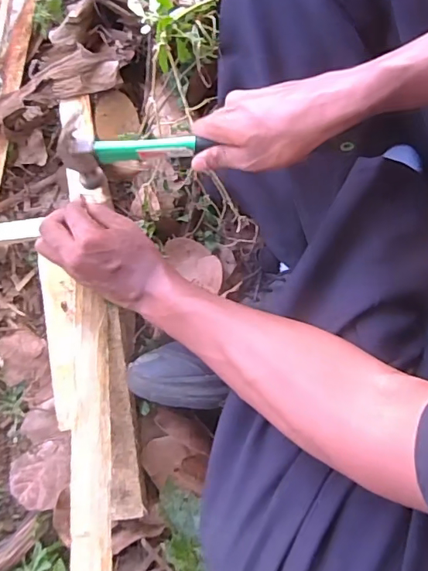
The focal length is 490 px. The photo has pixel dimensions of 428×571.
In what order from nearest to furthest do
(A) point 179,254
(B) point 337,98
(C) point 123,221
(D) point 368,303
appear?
(B) point 337,98
(D) point 368,303
(C) point 123,221
(A) point 179,254

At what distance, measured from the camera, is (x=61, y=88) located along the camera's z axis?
0.530m

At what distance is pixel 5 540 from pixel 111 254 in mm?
301

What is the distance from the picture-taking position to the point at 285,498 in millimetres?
363

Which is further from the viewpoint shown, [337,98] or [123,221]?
[123,221]

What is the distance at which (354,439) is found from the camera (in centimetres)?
30.7

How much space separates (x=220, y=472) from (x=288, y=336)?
0.394 ft

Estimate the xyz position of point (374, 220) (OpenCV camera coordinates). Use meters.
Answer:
(0.156, -0.069, 0.464)

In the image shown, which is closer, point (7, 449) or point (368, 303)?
point (368, 303)

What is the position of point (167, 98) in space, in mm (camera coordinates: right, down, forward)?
(-54, -225, 539)

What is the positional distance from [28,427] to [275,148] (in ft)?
1.280

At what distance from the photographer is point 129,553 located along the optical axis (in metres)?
0.518

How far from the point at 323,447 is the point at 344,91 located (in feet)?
0.786

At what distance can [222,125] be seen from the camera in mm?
374

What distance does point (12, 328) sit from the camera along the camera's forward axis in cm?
56.0

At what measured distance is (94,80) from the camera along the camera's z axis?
0.538m

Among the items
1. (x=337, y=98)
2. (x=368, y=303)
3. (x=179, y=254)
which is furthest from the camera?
(x=179, y=254)

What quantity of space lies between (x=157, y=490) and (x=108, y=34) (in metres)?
0.506

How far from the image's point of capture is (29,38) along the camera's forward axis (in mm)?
564

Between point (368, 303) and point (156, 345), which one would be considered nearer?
point (368, 303)

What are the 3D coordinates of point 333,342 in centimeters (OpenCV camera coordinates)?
(8.8, 3.5, 36.7)

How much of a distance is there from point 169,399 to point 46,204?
282 millimetres

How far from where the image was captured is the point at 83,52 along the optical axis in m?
0.531
